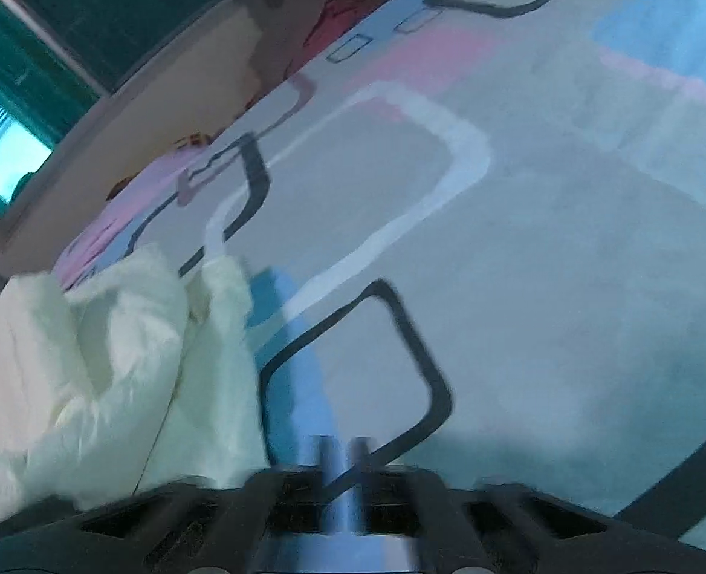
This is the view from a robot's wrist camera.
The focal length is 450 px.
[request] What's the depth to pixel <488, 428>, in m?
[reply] I'd say 0.183 metres.
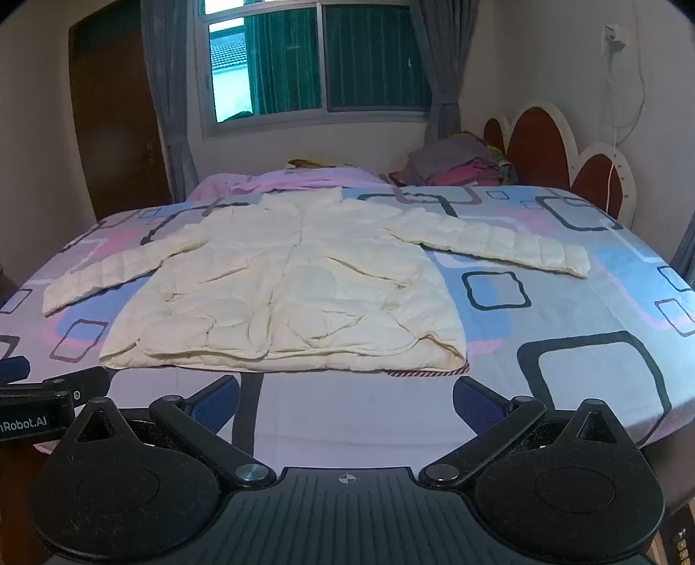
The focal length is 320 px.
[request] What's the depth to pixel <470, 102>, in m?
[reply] I'd say 1.897 metres.
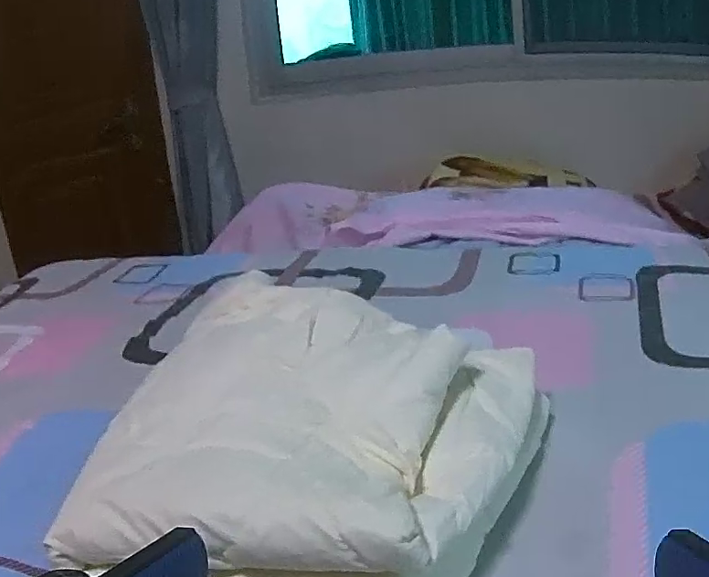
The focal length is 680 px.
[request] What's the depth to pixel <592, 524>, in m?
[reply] I'd say 0.399 metres.
